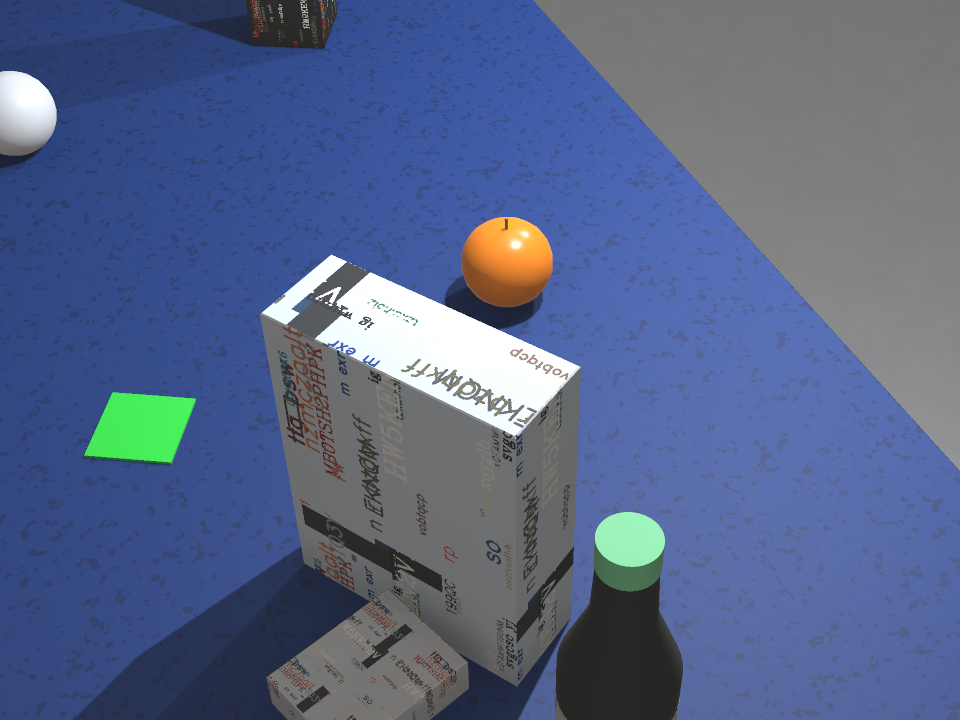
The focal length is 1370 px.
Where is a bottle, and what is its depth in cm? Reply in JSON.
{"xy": [621, 633], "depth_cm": 61.1}
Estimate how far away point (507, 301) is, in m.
1.021
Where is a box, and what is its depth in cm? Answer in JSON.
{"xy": [372, 669], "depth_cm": 78.3}
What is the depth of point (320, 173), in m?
1.179
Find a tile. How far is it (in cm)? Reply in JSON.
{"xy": [140, 428], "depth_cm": 96.1}
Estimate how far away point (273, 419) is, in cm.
96.8
